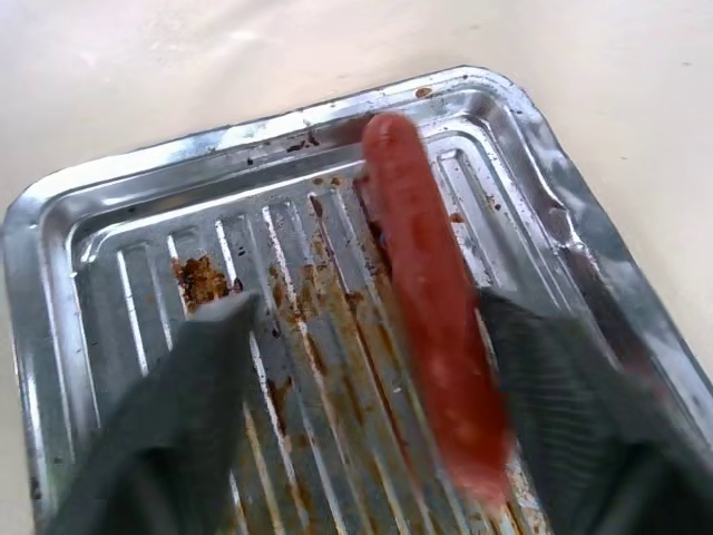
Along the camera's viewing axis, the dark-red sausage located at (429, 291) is 0.10 m out.
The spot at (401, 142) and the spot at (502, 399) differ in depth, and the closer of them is the spot at (502, 399).
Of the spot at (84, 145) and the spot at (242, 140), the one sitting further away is the spot at (84, 145).
